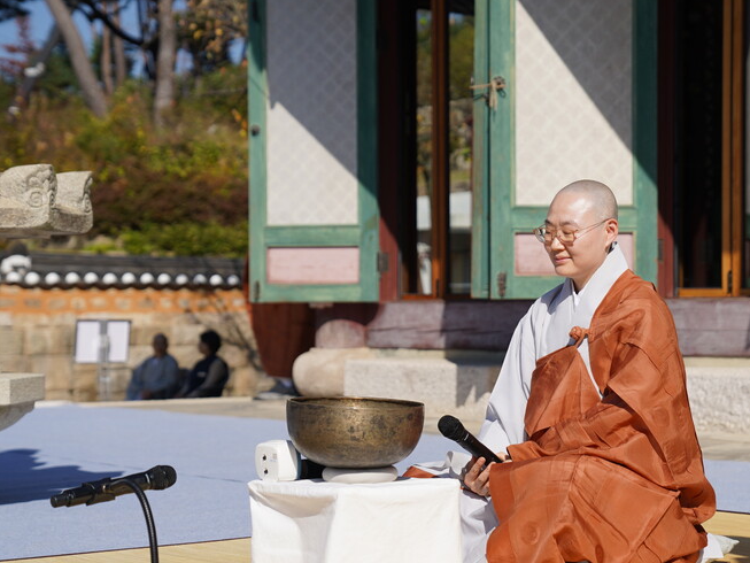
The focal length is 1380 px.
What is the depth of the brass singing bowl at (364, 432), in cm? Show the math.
Edges: (286, 429), (423, 429)
True size across the view ≈ 37.5 cm
Size in pixels = 423 - 286 = 137 px
Distance from the camera = focal length · true size / size in pixels = 1380 · 37.5 / 137 = 377.7 cm
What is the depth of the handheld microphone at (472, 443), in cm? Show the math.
Edges: (440, 417), (490, 463)
True size across the view ≈ 19.3 cm
Size in pixels = √((490 - 440)² + (463 - 417)²) = 68 px
Distance from the camera = focal length · true size / size in pixels = 1380 · 19.3 / 68 = 391.7 cm
